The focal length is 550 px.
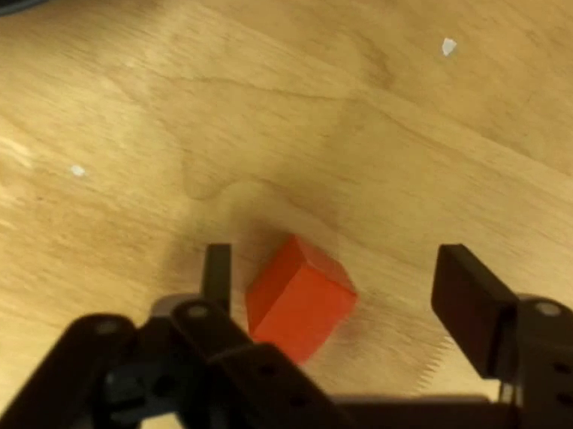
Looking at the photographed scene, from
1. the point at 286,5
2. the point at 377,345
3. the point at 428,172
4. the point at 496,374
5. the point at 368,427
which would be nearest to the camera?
the point at 368,427

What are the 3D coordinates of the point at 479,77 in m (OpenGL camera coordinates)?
(0.077, 0.055, -0.229)

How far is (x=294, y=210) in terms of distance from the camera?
0.23m

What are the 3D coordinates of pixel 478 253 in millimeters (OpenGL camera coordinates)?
(84, -17, -251)

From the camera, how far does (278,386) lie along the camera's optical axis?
0.09 meters

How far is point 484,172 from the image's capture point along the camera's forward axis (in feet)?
0.79

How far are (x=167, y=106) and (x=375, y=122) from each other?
8.4 centimetres

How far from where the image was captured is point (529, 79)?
232 millimetres

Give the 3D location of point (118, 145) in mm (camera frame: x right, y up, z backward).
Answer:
(-68, 28, -218)

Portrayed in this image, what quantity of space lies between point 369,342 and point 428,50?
0.425 ft

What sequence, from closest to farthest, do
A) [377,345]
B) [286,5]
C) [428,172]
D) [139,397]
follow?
[139,397] → [286,5] → [428,172] → [377,345]

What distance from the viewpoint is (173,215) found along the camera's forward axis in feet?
0.75

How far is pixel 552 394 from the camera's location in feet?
0.30

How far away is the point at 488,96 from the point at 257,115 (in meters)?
0.09

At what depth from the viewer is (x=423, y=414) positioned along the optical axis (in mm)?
94

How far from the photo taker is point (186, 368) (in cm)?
11.0

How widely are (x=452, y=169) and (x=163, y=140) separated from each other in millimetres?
121

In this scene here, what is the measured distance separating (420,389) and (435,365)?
0.01 m

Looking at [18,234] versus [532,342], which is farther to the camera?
[18,234]

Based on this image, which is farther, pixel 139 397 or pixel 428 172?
pixel 428 172

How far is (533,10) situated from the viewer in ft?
0.74

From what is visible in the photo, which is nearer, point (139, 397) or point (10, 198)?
point (139, 397)

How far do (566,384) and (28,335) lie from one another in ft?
0.71
